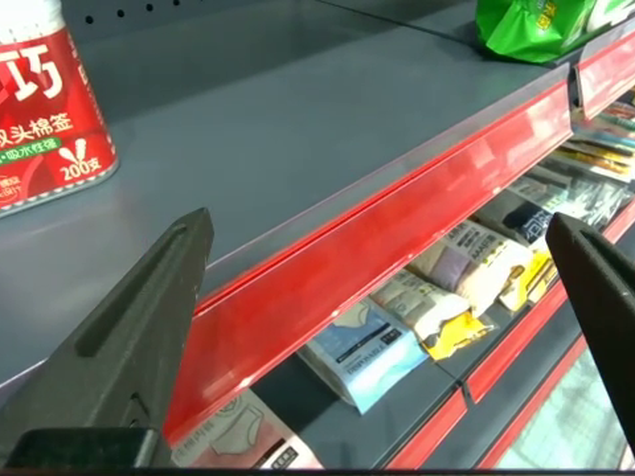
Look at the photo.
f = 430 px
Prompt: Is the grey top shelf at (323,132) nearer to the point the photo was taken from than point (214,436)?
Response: yes

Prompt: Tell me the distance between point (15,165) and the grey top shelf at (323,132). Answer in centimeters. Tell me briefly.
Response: Close to 14.2 centimeters.

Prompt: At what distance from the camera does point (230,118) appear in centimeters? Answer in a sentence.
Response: It's roughly 26.3 centimeters from the lens.

